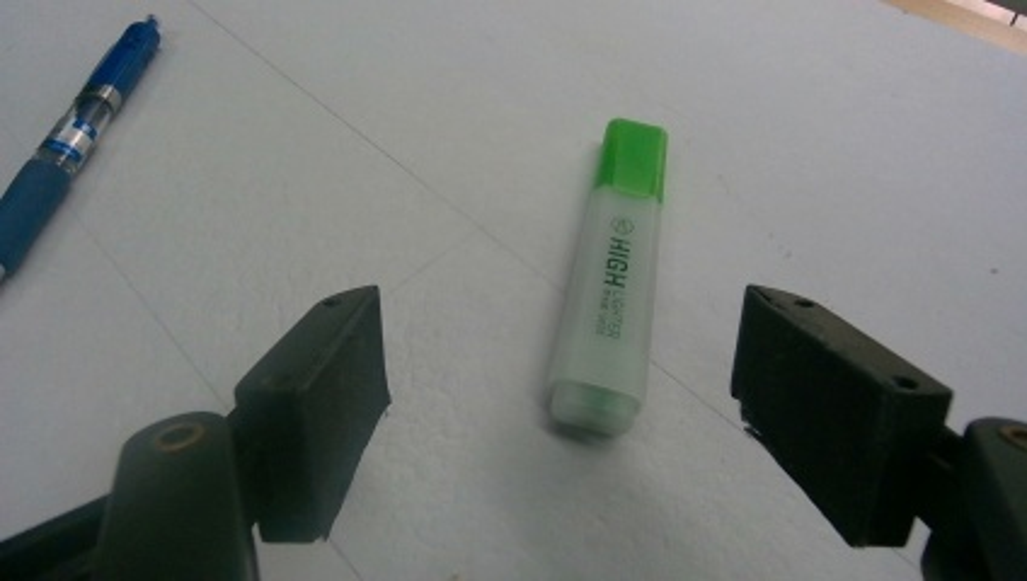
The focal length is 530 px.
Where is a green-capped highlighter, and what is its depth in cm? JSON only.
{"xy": [601, 357], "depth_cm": 13.8}
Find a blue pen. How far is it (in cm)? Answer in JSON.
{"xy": [37, 190], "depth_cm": 16.1}
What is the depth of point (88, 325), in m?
0.147
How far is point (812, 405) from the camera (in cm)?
7.9
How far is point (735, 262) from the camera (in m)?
0.181
